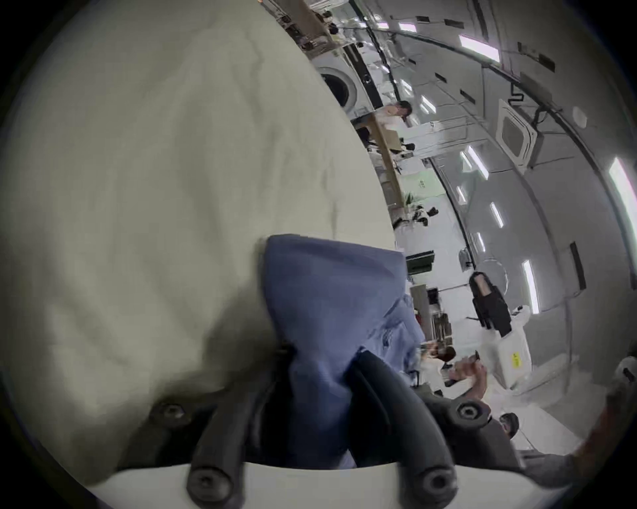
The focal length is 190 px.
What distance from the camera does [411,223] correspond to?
3.92 metres

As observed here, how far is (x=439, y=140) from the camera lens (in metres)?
5.09

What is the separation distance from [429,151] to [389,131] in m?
5.83

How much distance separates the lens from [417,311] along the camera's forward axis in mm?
3368

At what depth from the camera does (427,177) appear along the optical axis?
469.7 cm

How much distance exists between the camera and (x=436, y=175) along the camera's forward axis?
4.60 metres

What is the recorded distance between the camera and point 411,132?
530.6cm

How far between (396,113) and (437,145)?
5496 millimetres

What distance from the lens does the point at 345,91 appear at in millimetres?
1017

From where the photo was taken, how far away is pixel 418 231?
4892 millimetres

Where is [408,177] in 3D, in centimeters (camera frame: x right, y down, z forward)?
(269.0, -231.5, 493.8)

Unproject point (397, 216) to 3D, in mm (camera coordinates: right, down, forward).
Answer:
(1935, -961, 4345)

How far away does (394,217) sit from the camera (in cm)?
440.1

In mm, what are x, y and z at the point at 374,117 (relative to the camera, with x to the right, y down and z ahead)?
(446, -1117, 1221)
